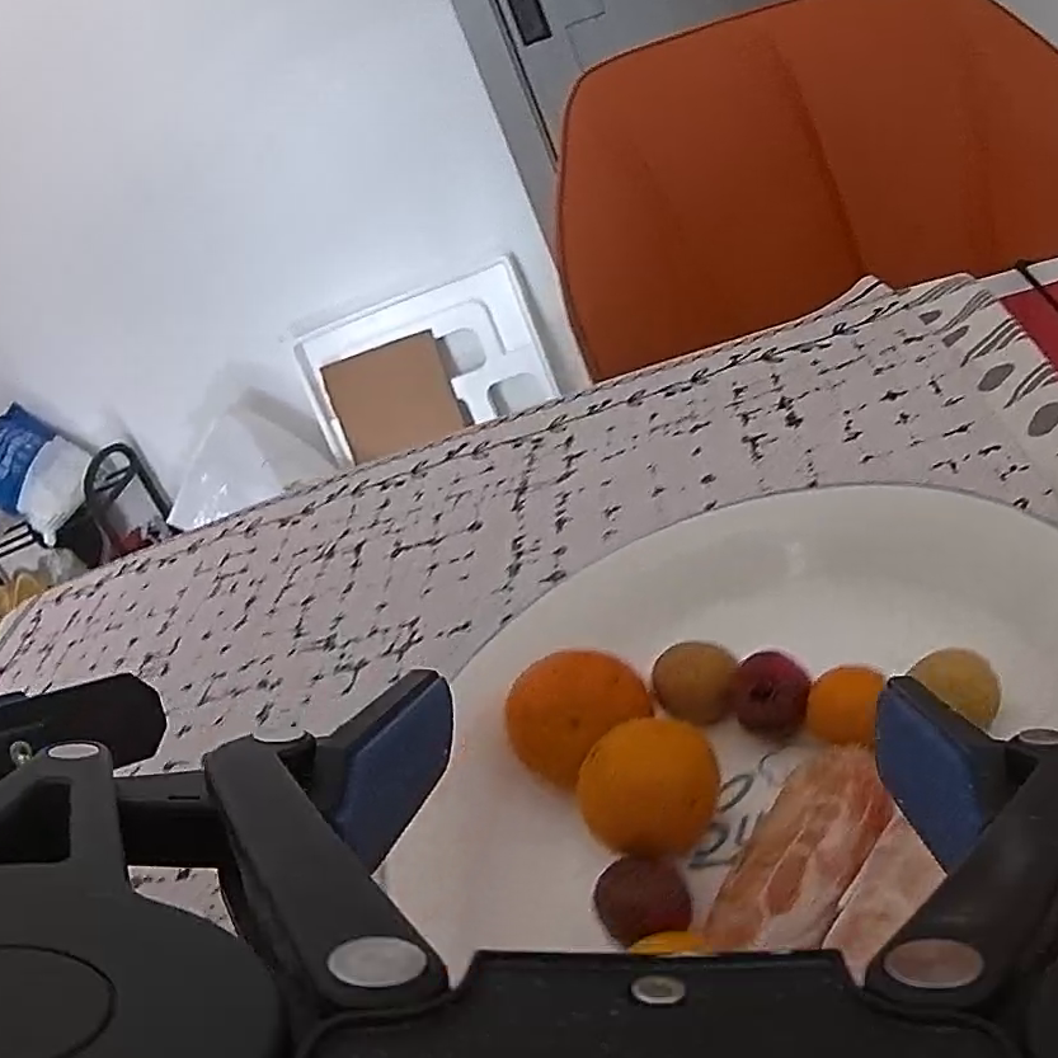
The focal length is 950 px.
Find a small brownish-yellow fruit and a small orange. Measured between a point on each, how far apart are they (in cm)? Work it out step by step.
Small brownish-yellow fruit: pixel (691, 676), depth ≈ 26.9 cm
Small orange: pixel (570, 699), depth ≈ 26.0 cm
Gap across the image ≈ 3.4 cm
Depth gap = 26.9 - 26.0 = 0.9 cm
Total distance = sqrt(gap across the image^2 + depth gap^2) = sqrt(3.4^2 + 0.9^2) = 3.5 cm
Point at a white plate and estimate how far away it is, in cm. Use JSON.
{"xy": [854, 573], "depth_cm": 29.1}
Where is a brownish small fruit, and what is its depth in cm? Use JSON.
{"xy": [642, 893], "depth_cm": 21.5}
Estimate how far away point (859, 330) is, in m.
0.482
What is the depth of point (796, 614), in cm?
29.4
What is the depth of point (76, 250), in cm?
164.0
